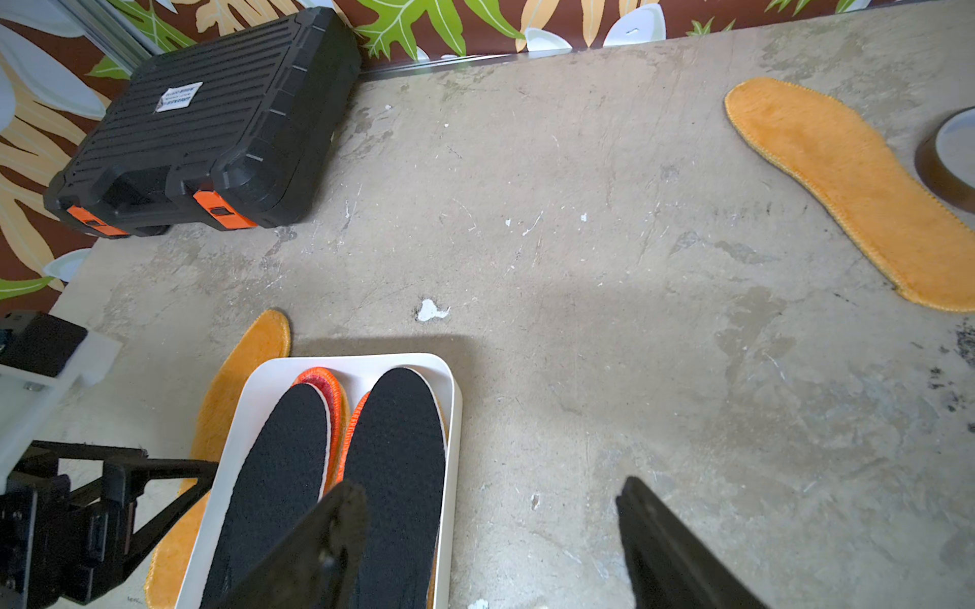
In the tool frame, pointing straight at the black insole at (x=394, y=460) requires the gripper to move down.
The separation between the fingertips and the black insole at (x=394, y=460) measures 16.1 cm.
